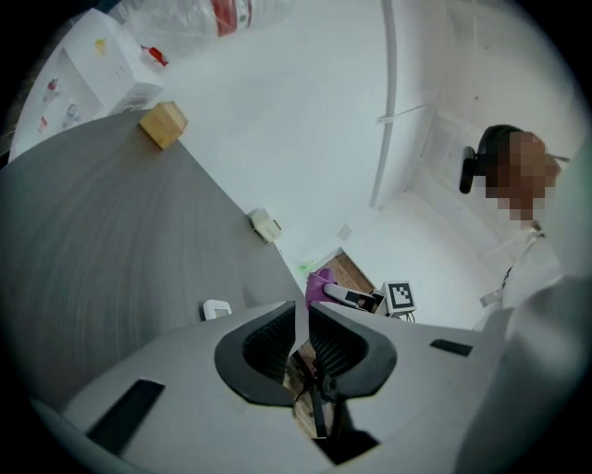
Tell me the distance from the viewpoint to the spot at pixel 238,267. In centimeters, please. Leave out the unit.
37.5
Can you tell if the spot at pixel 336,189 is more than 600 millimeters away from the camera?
Yes.
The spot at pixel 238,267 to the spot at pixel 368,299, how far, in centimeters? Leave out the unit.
34.0
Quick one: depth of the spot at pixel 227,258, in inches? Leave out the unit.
13.5
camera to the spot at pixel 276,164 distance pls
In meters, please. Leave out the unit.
0.747
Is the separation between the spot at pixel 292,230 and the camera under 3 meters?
Yes.
